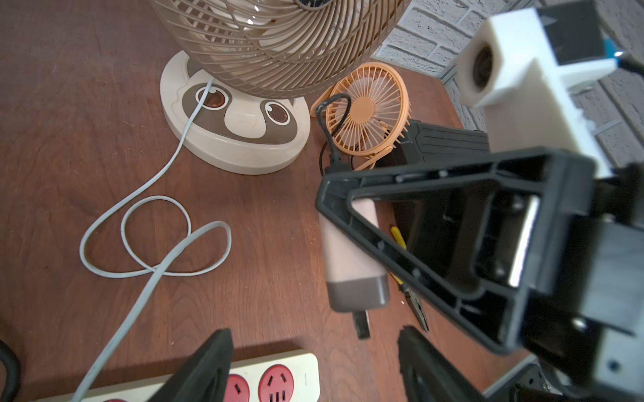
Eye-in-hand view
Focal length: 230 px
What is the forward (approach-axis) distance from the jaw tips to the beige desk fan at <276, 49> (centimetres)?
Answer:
About 17 cm.
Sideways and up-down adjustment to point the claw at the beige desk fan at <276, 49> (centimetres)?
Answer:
4 cm left / 11 cm up.
